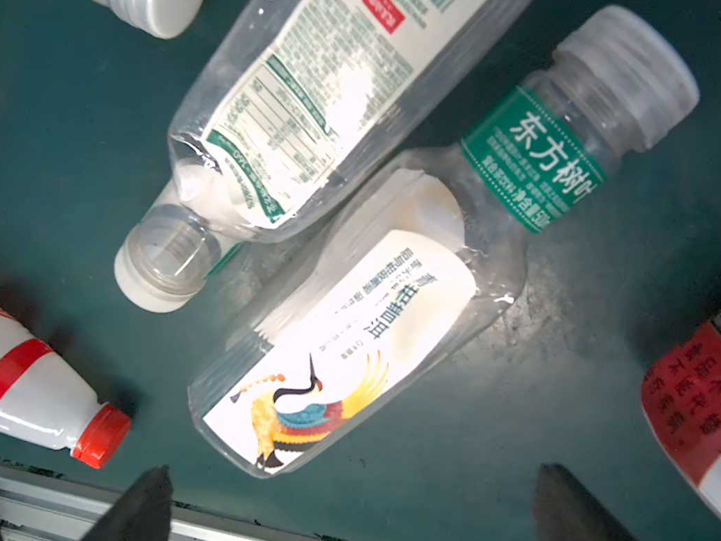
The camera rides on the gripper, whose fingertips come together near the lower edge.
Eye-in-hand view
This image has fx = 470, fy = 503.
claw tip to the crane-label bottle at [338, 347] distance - 0.065 m
